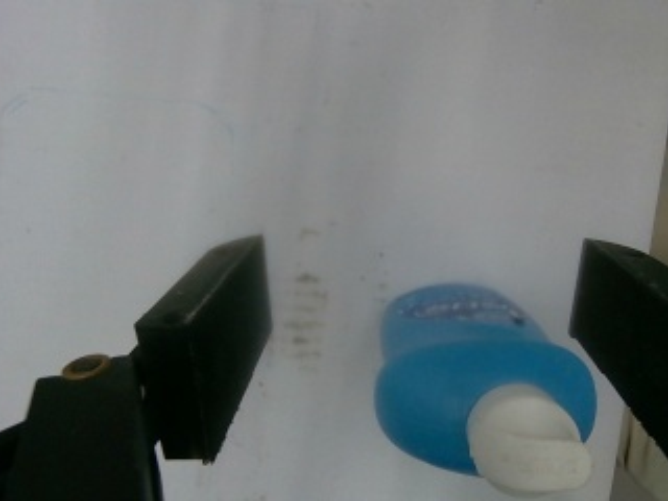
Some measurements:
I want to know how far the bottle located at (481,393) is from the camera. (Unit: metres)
0.149 metres
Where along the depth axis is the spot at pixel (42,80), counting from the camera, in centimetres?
34.9 centimetres
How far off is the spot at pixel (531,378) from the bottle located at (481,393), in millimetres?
18 millimetres
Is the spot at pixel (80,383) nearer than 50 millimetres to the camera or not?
no
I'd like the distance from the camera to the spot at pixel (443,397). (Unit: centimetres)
15.6 centimetres
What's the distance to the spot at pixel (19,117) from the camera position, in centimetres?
35.3 centimetres
